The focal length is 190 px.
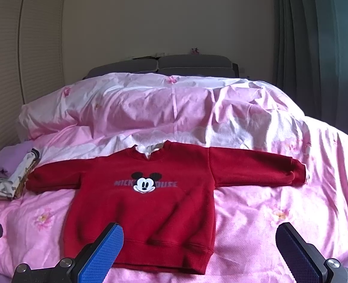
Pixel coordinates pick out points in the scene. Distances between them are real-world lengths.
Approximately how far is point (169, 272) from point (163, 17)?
2581 mm

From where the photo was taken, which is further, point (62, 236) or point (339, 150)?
point (339, 150)

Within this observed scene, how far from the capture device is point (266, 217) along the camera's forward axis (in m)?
0.341

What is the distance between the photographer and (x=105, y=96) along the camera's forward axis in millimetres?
775

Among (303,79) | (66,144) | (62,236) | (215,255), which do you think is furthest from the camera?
(303,79)

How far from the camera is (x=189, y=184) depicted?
1.505 ft

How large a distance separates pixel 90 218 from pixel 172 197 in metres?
0.203

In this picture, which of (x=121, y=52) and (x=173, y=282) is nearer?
(x=173, y=282)

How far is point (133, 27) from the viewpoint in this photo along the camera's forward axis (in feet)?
6.822

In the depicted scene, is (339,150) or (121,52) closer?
(339,150)

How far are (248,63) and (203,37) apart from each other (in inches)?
27.91

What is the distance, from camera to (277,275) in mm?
240

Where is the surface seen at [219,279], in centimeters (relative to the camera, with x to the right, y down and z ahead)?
(7.6, 24.7, 25.8)

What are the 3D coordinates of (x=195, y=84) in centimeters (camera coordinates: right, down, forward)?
(9.4, -26.7, 84.0)

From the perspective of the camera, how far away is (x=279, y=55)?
192.9 centimetres

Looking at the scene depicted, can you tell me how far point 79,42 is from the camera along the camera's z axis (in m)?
2.081

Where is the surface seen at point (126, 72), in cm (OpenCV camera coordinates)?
(-56.3, -82.3, 202.2)

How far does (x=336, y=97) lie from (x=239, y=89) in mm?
1212

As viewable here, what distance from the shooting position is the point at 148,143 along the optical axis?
26.00 inches

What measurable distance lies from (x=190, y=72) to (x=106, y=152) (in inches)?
64.27

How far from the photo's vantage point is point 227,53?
223.1 centimetres

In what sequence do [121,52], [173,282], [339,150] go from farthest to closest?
[121,52] → [339,150] → [173,282]

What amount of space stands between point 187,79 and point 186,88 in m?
0.131
